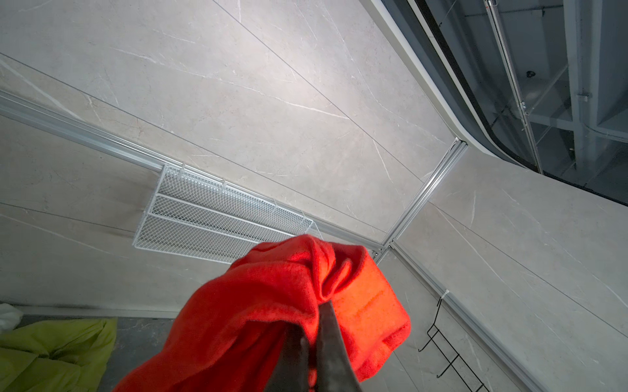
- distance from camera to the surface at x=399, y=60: 0.613 m
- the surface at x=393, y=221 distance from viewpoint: 0.939 m
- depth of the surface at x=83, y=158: 0.426 m
